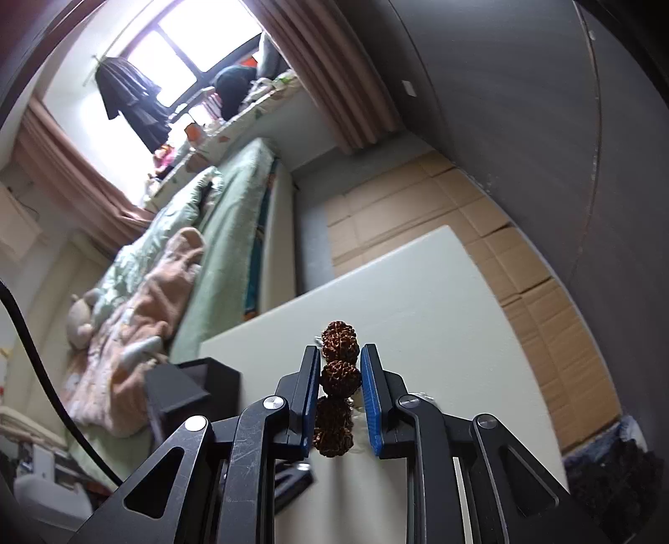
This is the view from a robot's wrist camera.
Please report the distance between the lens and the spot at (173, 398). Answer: 11.6 centimetres
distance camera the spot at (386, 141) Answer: 143.9 centimetres
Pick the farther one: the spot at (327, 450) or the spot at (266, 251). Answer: The spot at (266, 251)
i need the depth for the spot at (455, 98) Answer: 61.9 centimetres
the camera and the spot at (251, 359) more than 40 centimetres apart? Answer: Nope
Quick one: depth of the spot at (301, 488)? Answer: 13.8 centimetres
